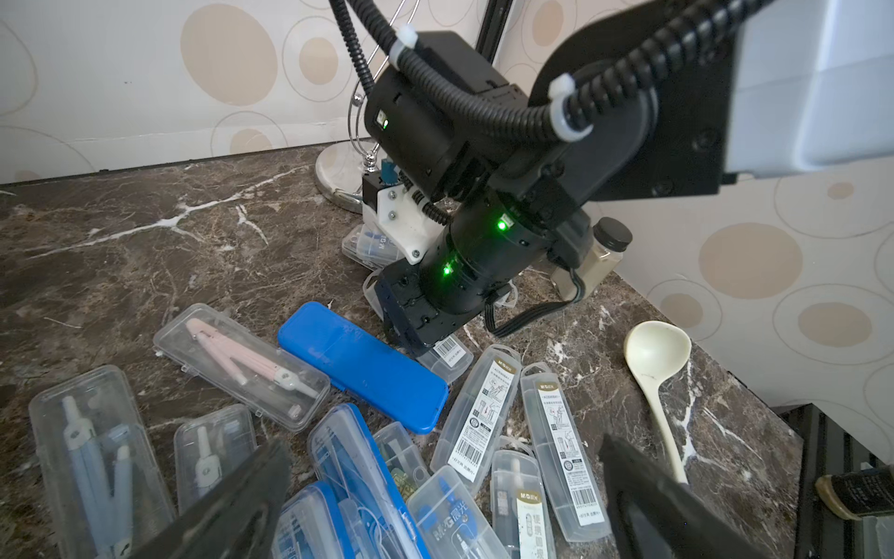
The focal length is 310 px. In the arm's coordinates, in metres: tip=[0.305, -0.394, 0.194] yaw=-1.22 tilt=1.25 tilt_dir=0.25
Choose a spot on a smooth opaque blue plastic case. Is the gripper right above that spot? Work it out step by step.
Smooth opaque blue plastic case: at (368, 369)
Spot straight below the gripper: (379, 527)
Gap right in the picture ≈ -0.020 m
Gap up in the picture ≈ 0.108 m
Picture right, in the arm's axes = (cos(yaw), sin(yaw)) = (cos(-1.22), sin(-1.22)) = (0.344, -0.939)
Picture up, in the arm's axes = (-sin(yaw), cos(yaw)) = (0.939, 0.344)
Move = gap right × picture right + gap up × picture up = -0.020 × (0.344, -0.939) + 0.108 × (0.939, 0.344) = (0.095, 0.056) m
Goal = tip + move = (0.305, -0.394) + (0.095, 0.056) = (0.400, -0.338) m
Length of the move = √(0.095² + 0.056²) = 0.110 m
Lined up (within 0.02 m)? 0.110 ≥ 0.02, so no
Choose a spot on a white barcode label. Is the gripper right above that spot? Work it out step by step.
White barcode label: at (579, 480)
Spot straight below the gripper: (379, 527)
Gap right in the picture ≈ 0.168 m
Gap up in the picture ≈ 0.038 m
Picture right, in the arm's axes = (cos(yaw), sin(yaw)) = (cos(-1.22), sin(-1.22)) = (0.344, -0.939)
Picture up, in the arm's axes = (-sin(yaw), cos(yaw)) = (0.939, 0.344)
Move = gap right × picture right + gap up × picture up = 0.168 × (0.344, -0.939) + 0.038 × (0.939, 0.344) = (0.093, -0.145) m
Goal = tip + move = (0.305, -0.394) + (0.093, -0.145) = (0.398, -0.539) m
Length of the move = √(0.093² + (-0.145)²) = 0.172 m
Lined up (within 0.02 m)? 0.172 ≥ 0.02, so no
